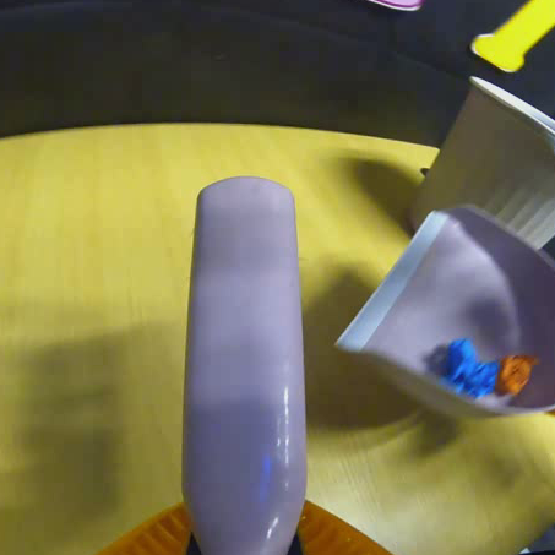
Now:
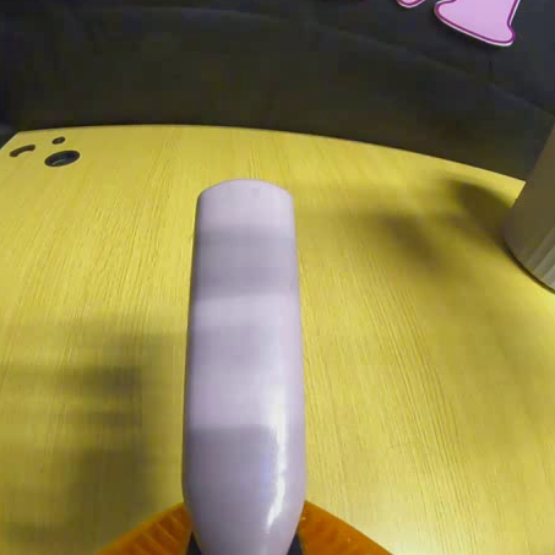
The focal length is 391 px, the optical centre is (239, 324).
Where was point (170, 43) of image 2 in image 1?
[12, 49]
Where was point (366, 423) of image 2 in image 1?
hidden
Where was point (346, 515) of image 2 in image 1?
out of view
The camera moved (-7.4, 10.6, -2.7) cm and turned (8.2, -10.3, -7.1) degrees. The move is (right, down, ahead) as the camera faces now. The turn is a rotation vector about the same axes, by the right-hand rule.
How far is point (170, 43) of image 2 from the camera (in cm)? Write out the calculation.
Match in image 1: (12, 49)
Lens distortion: too large to triangulate
Depth by eye ≈ 44.7 cm
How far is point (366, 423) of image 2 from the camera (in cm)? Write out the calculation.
Match in image 1: hidden, so can't triangulate
Depth by eye ≈ 29.7 cm
